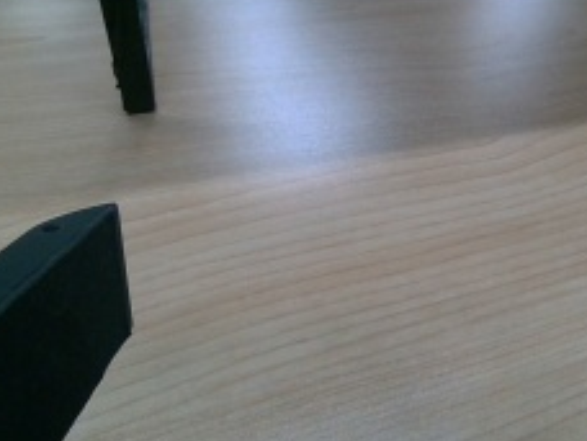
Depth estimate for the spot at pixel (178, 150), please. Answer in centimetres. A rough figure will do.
24
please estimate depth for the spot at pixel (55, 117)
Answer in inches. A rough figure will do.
10
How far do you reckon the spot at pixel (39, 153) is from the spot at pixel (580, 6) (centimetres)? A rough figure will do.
36
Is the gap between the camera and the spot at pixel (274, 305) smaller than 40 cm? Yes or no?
yes
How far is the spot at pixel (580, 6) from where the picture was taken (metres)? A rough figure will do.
0.37
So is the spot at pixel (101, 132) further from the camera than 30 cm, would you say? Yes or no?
no
